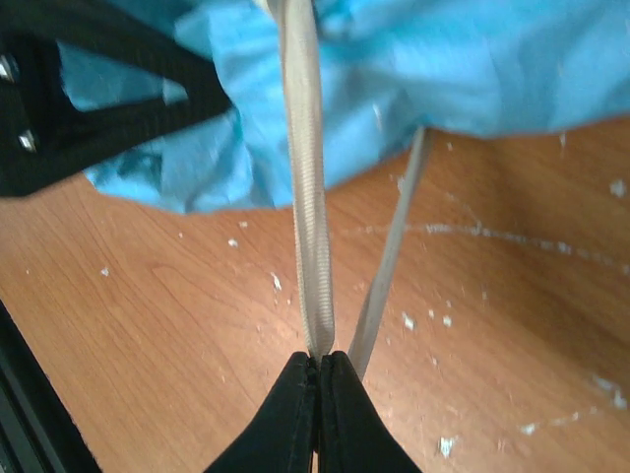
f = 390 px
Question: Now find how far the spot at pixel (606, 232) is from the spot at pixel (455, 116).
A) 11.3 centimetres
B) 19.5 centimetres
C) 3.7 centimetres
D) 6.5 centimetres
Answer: D

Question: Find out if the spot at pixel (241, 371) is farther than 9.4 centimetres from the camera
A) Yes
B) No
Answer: A

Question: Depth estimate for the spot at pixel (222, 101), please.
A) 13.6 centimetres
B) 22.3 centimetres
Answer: A

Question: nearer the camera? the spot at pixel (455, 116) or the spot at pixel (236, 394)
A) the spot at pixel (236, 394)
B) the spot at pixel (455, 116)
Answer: B

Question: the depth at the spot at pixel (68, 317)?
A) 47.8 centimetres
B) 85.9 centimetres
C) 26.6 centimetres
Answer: C

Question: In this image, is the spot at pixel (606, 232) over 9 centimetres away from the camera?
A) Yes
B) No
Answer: A

